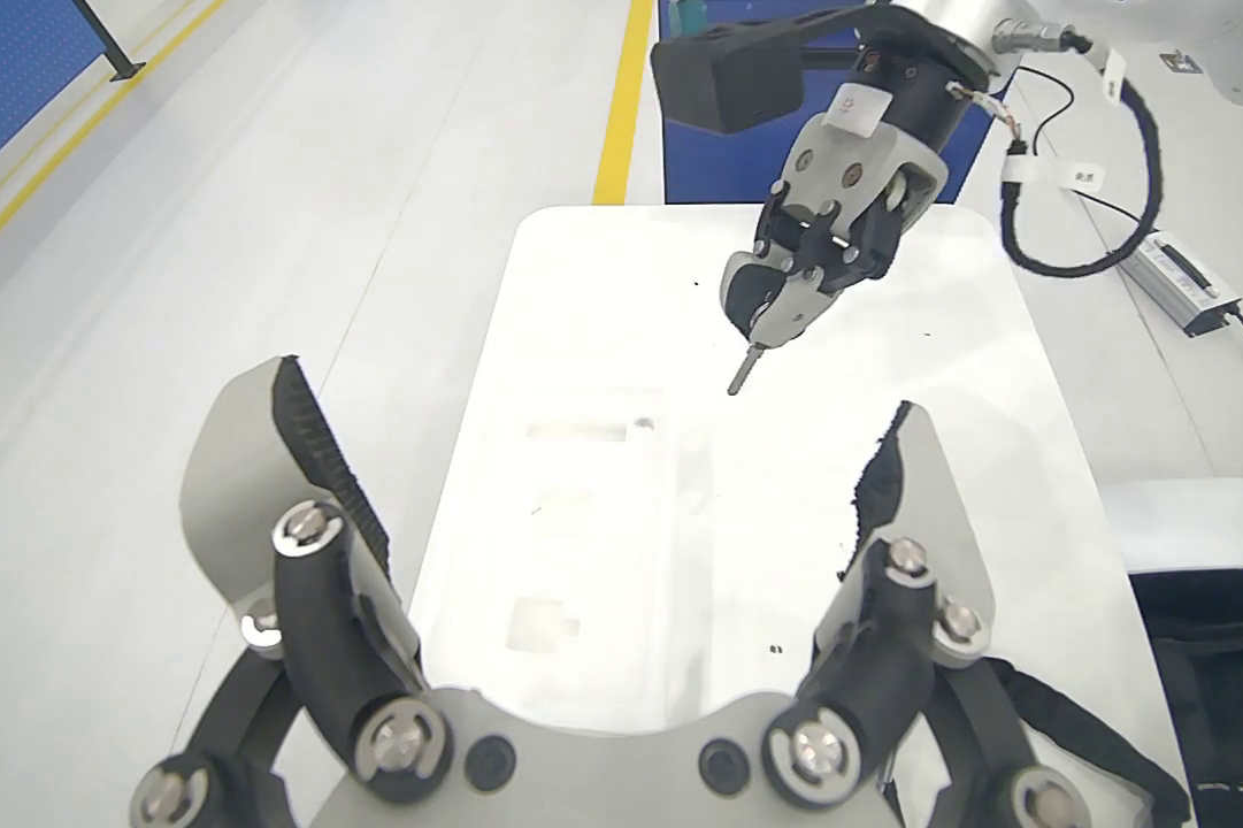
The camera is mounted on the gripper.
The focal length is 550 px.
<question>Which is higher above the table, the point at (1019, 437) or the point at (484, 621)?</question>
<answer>The point at (484, 621) is higher.</answer>
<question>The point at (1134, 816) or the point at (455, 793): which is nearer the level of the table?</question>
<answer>The point at (1134, 816) is lower.</answer>
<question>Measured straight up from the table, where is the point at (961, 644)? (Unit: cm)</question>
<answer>It's 39.2 centimetres up.</answer>
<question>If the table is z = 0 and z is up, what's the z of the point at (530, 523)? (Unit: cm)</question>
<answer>Its height is 3.0 centimetres.</answer>
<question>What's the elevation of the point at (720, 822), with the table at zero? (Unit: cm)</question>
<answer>It's 41.1 centimetres up.</answer>
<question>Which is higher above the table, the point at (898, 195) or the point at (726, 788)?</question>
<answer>It's the point at (726, 788).</answer>
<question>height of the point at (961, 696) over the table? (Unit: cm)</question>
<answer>It's 38.9 centimetres up.</answer>
